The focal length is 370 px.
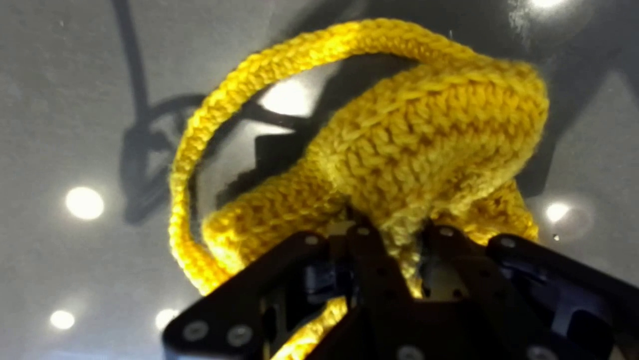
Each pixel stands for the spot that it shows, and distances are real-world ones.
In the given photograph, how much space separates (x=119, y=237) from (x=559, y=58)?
0.229 meters

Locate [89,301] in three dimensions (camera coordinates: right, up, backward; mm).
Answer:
(-131, -68, -207)

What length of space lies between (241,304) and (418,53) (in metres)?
0.118

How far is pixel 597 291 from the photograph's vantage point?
0.098 metres

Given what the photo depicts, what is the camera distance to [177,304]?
20.8 cm

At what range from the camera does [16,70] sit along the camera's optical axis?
162 mm

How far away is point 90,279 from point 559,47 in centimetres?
26.0

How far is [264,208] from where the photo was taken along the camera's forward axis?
150mm

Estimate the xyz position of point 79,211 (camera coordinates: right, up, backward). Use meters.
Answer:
(-0.123, -0.015, -0.187)

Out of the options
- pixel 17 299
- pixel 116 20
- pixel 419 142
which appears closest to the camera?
pixel 419 142

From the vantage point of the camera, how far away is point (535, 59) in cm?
16.1

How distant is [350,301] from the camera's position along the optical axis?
11.5 centimetres

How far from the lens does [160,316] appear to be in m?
0.211

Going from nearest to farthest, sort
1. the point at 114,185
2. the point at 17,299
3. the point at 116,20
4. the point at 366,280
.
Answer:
the point at 366,280, the point at 116,20, the point at 114,185, the point at 17,299

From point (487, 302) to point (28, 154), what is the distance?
205 mm

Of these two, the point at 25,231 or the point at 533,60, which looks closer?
the point at 533,60

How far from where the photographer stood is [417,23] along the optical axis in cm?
15.6

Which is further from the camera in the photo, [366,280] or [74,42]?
[74,42]

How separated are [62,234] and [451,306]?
19.5 cm

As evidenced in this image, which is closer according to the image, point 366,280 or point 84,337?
point 366,280

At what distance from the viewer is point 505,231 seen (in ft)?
0.502

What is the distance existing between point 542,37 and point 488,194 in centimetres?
7.1

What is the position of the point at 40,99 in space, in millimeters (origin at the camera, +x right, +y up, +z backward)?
(-128, 37, -167)
